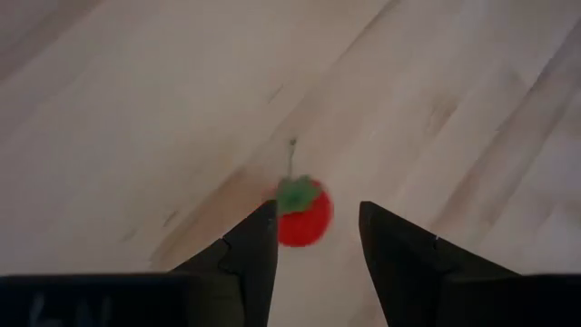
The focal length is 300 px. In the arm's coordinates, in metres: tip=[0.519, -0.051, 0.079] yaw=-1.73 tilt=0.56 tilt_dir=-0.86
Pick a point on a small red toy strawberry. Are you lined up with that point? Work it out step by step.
Small red toy strawberry: at (303, 200)
Where the gripper would land: (263, 205)
Gap right in the image ≈ 0.014 m
Gap up in the image ≈ 0.004 m
Image right, in the arm's axes = (cos(yaw), sin(yaw)) = (cos(-1.73), sin(-1.73)) = (-0.159, -0.987)
Image up, in the arm's axes = (-sin(yaw), cos(yaw)) = (0.987, -0.159)
Move = gap right · image right + gap up · image up = 0.014 · (-0.159, -0.987) + 0.004 · (0.987, -0.159) = (0.002, -0.014) m
Goal = tip + move = (0.519, -0.051) + (0.002, -0.014) = (0.521, -0.065) m
Length of the move = √(0.002² + (-0.014)²) = 0.014 m
Lined up (within 0.02 m)? 0.014 < 0.02, so yes
